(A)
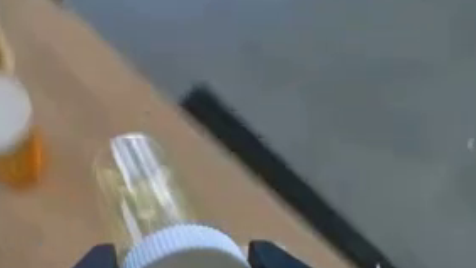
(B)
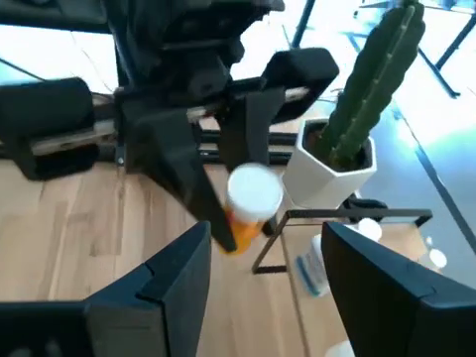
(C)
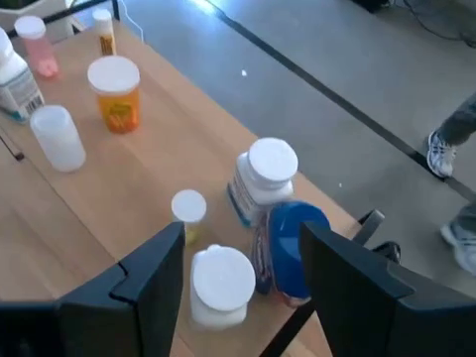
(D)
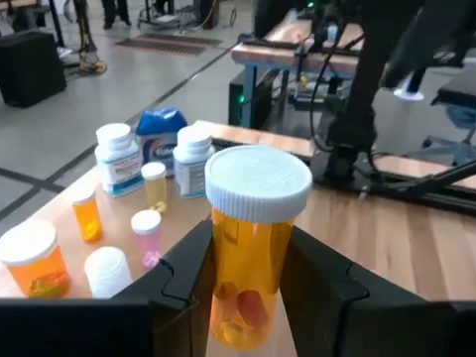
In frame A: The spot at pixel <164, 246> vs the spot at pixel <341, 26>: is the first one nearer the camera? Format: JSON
{"answer": true}
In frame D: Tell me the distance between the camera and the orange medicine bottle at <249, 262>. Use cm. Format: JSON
{"answer_cm": 8.8}
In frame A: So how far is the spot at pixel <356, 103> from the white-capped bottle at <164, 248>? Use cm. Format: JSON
{"answer_cm": 149.6}
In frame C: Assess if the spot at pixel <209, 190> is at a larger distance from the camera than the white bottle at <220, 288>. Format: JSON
{"answer": true}
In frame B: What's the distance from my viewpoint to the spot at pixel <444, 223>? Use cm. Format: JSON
{"answer_cm": 176.7}
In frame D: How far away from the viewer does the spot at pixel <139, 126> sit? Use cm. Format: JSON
{"answer_cm": 41.0}
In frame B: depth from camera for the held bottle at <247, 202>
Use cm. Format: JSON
{"answer_cm": 13.8}
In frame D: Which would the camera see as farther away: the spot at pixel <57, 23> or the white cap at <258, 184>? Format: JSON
{"answer": "spot at pixel <57, 23>"}
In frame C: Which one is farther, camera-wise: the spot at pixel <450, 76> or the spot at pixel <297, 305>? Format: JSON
{"answer": "spot at pixel <450, 76>"}
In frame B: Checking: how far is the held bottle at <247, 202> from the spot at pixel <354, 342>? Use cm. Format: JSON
{"answer_cm": 6.9}
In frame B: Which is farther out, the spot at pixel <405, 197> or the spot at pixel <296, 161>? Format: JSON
{"answer": "spot at pixel <405, 197>"}
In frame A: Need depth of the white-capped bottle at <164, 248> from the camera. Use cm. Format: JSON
{"answer_cm": 9.3}
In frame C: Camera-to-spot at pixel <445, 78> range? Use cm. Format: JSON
{"answer_cm": 221.9}
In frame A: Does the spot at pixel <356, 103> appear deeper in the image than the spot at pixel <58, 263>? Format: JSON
{"answer": true}
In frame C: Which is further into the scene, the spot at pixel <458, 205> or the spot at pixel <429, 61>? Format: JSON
{"answer": "spot at pixel <429, 61>"}
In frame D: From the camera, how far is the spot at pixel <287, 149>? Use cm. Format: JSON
{"answer_cm": 80.7}
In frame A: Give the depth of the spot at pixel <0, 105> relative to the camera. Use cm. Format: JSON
{"answer_cm": 27.2}
